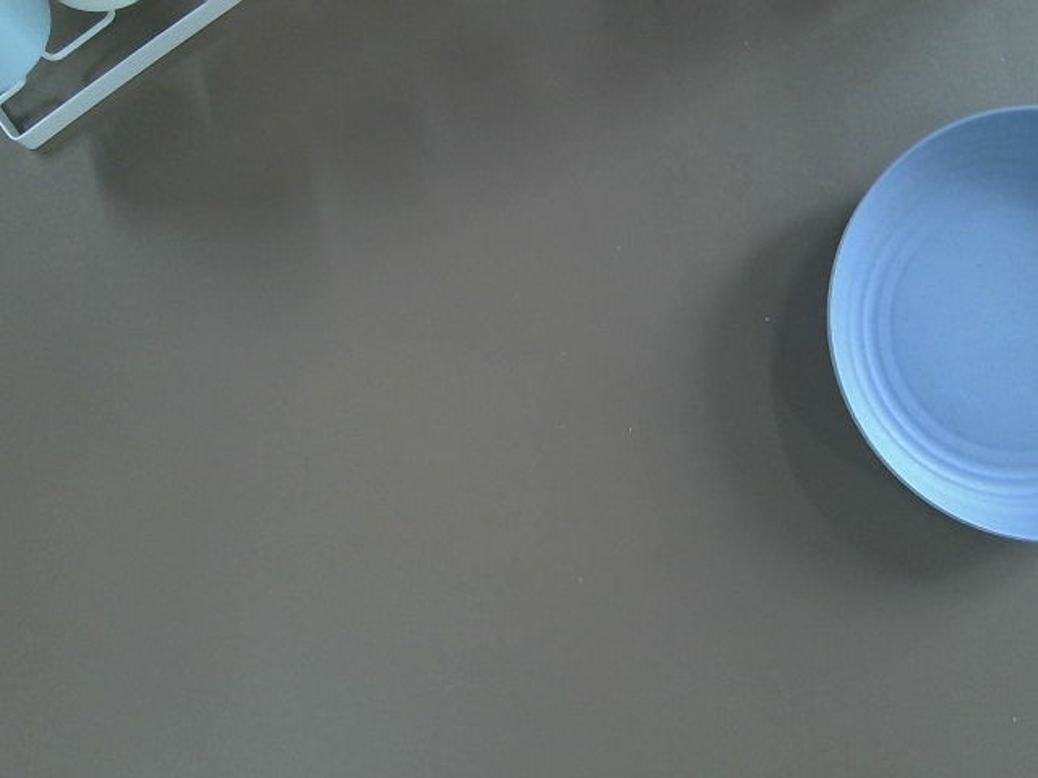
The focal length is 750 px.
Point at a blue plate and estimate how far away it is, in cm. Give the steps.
Pixel: (956, 324)
Edges: (932, 133), (932, 504)
Apparent span = 504 - 133 = 371 px
Physical span ≈ 19.3 cm
Depth = focal length * physical span / apparent span = 750 * 19.3 / 371 = 39.0 cm
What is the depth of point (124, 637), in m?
0.401
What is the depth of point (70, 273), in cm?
41.3
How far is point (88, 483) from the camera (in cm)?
40.6
